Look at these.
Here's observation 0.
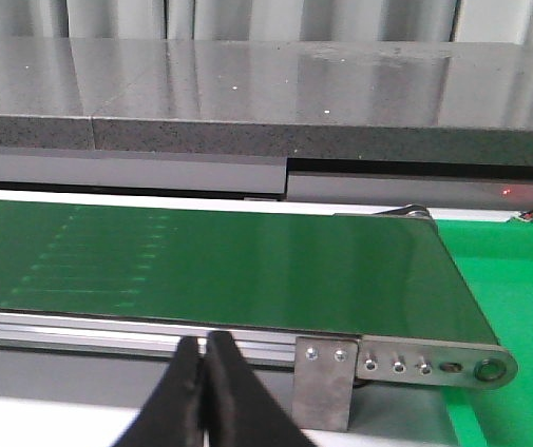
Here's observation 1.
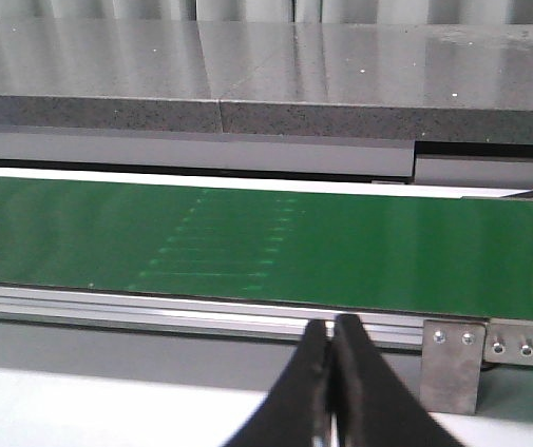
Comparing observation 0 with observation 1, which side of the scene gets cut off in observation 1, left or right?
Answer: Right.
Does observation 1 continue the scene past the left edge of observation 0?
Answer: Yes.
